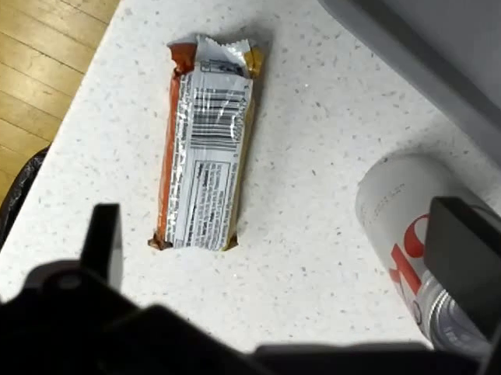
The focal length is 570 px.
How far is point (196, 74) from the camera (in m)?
0.272
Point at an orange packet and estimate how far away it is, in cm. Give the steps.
Location: (206, 150)
Edge pixels: (197, 246), (217, 39)
Apparent size = sqrt((217 - 197)^2 + (246 - 39)^2) = 208 px
Actual size ≈ 11.1 cm
Depth = focal length * actual size / apparent size = 570 * 11.1 / 208 = 30.4 cm
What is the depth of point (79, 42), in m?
1.167
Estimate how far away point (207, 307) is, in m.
0.356
